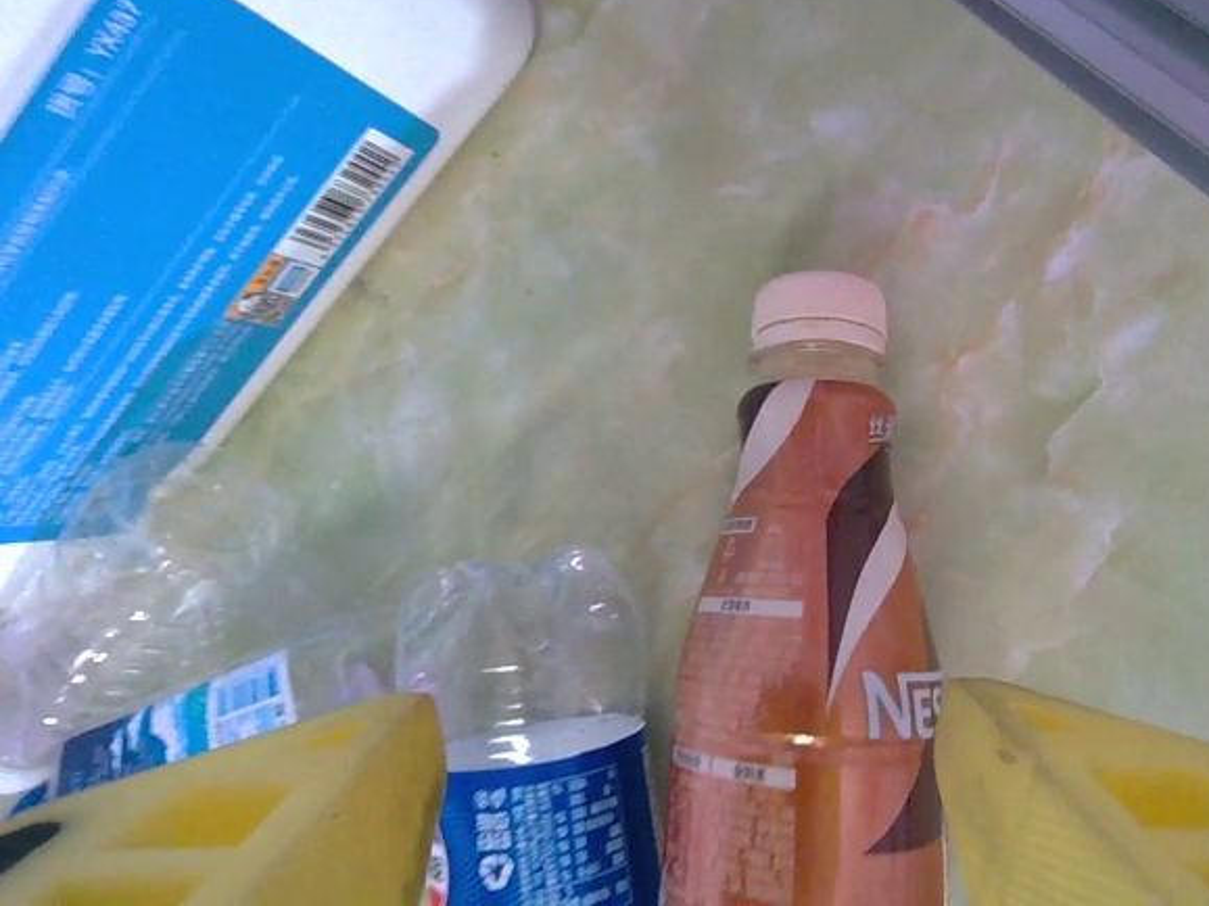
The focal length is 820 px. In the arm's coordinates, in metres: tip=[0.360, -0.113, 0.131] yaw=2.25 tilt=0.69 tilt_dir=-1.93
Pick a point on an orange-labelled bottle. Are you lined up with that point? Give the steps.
Orange-labelled bottle: pixel (815, 593)
Where the gripper would land if lowered vertically: (830, 642)
Gap right in the picture ≈ -0.003 m
Gap up in the picture ≈ 0.009 m
Picture right, in the arm's axes = (cos(yaw), sin(yaw)) = (cos(2.25), sin(2.25)) = (-0.628, 0.778)
Picture up, in the arm's axes = (-sin(yaw), cos(yaw)) = (-0.778, -0.628)
Move = gap right × picture right + gap up × picture up = -0.003 × (-0.628, 0.778) + 0.009 × (-0.778, -0.628) = (-0.005, -0.008) m
Goal = tip + move = (0.360, -0.113) + (-0.005, -0.008) = (0.355, -0.121) m
Length of the move = √((-0.005)² + (-0.008)²) = 0.009 m
Lined up (within 0.02 m)? 0.009 < 0.02, so yes
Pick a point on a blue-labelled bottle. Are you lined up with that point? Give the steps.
Blue-labelled bottle: pixel (533, 781)
Where the gripper would land if lowered vertically: (830, 642)
Gap right in the picture ≈ -0.066 m
Gap up in the picture ≈ -0.031 m
Picture right, in the arm's axes = (cos(yaw), sin(yaw)) = (cos(2.25), sin(2.25)) = (-0.628, 0.778)
Picture up, in the arm's axes = (-sin(yaw), cos(yaw)) = (-0.778, -0.628)
Move = gap right × picture right + gap up × picture up = -0.066 × (-0.628, 0.778) + (-0.031) × (-0.778, -0.628) = (0.066, -0.032) m
Goal = tip + move = (0.360, -0.113) + (0.066, -0.032) = (0.426, -0.145) m
Length of the move = √(0.066² + (-0.032)²) = 0.073 m
Lined up (within 0.02 m)? 0.073 ≥ 0.02, so no
